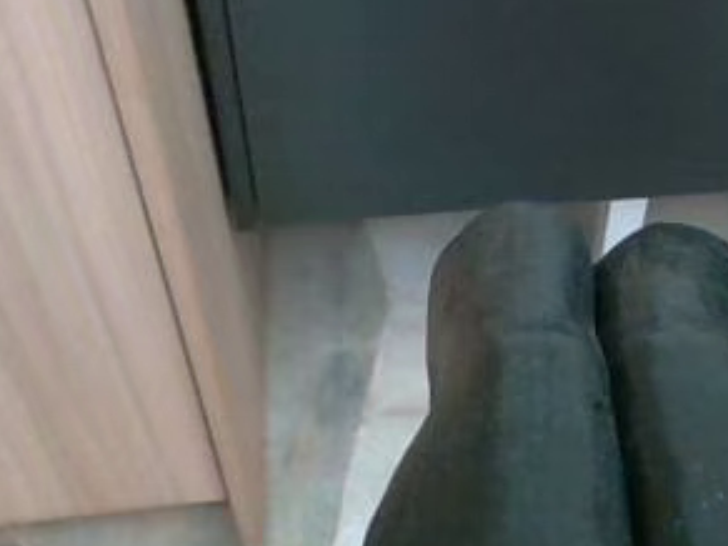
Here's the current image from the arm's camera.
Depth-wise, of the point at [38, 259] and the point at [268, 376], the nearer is the point at [38, 259].
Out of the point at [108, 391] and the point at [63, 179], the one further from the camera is the point at [108, 391].
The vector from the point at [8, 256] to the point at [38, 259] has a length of 0.6 inches.
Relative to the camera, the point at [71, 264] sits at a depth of 23.9 inches.
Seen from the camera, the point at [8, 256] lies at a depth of 23.5 inches.
